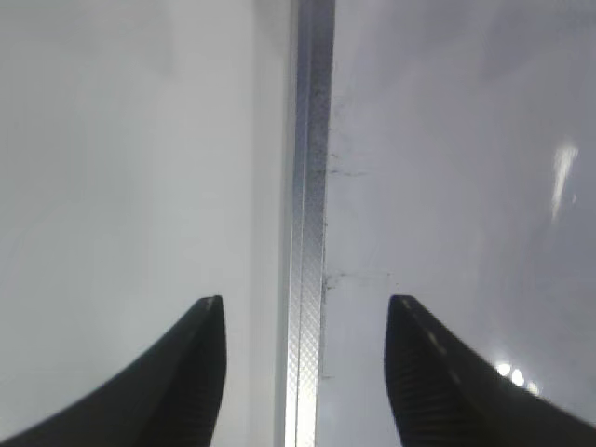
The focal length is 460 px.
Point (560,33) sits 9 inches from the camera.
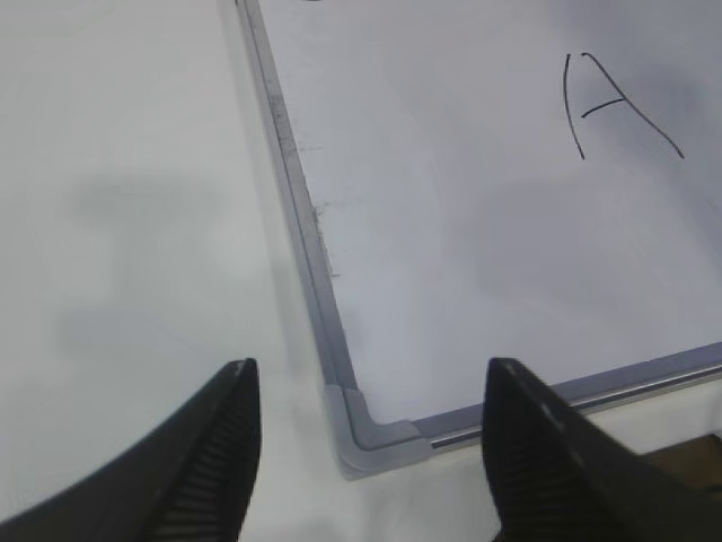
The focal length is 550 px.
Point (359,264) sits 14 inches from the camera.
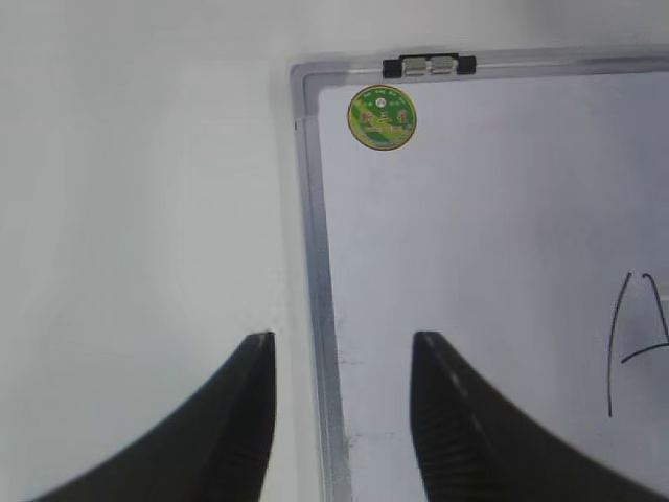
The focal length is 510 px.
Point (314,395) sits 14 inches from the camera.
